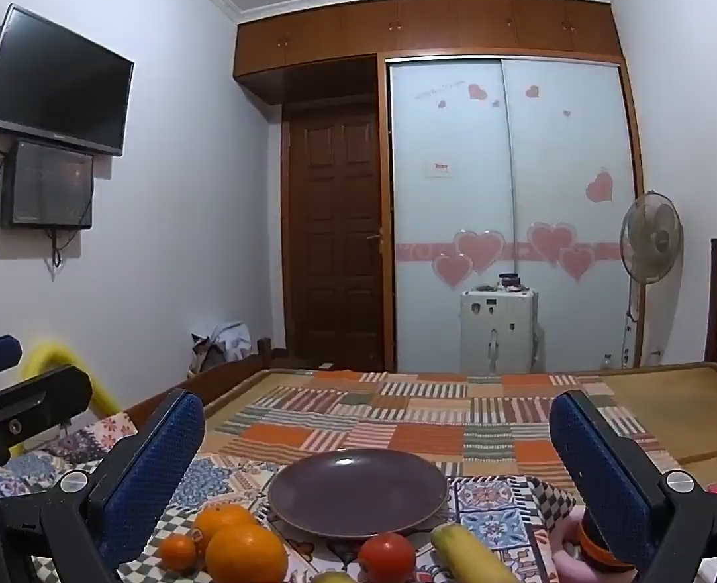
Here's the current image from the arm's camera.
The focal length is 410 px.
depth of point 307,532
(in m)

0.36

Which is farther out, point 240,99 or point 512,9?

point 240,99

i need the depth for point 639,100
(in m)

1.78

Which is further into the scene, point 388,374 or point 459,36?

point 459,36

